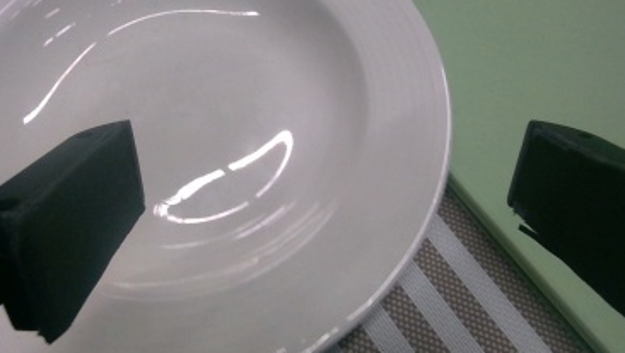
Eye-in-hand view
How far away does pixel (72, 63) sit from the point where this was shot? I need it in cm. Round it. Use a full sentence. Pixel (72, 63) lies at roughly 16 cm from the camera.
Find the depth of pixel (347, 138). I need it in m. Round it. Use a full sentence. From the viewpoint of this photo, pixel (347, 138) is 0.16 m away.
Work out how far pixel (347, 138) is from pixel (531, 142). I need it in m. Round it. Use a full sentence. The segment joining pixel (347, 138) and pixel (531, 142) has a length of 0.08 m.
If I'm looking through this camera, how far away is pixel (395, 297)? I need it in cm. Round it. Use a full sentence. Seen from the camera, pixel (395, 297) lies at a depth of 15 cm.
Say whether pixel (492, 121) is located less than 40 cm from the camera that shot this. Yes.
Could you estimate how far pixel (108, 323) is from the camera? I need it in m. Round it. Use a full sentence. The distance from the camera to pixel (108, 323) is 0.11 m.
